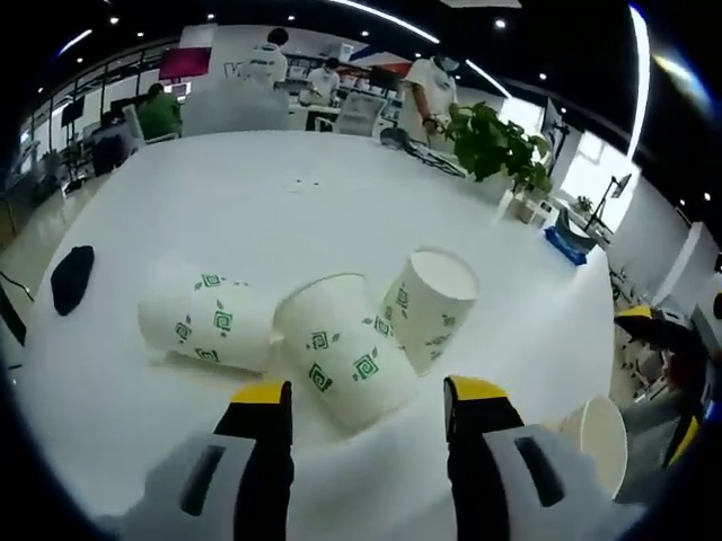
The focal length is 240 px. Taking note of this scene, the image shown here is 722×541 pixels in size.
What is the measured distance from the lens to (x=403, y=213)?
15.99 inches

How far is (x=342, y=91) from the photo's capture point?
4.176m

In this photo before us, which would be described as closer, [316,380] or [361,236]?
[316,380]

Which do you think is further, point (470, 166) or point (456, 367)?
point (470, 166)

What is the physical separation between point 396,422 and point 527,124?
20.653 feet

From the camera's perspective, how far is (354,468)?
0.113 metres

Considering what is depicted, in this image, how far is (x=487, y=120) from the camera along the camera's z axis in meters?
0.525

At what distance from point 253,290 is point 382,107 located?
253.7 centimetres

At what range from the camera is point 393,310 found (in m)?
0.158

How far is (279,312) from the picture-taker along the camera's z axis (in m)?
0.129

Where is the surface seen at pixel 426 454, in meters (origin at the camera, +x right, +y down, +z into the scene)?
(0.043, 0.131, 0.128)

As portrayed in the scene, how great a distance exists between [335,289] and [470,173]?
714 millimetres

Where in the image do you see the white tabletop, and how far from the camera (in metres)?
(282, 203), 0.335 metres

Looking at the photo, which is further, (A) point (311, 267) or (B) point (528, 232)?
(B) point (528, 232)

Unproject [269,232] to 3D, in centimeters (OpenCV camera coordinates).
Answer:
(-11.9, -4.6, 27.3)

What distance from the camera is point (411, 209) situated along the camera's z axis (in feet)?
1.415

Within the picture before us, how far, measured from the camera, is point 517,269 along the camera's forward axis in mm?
368

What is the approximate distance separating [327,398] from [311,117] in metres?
2.909
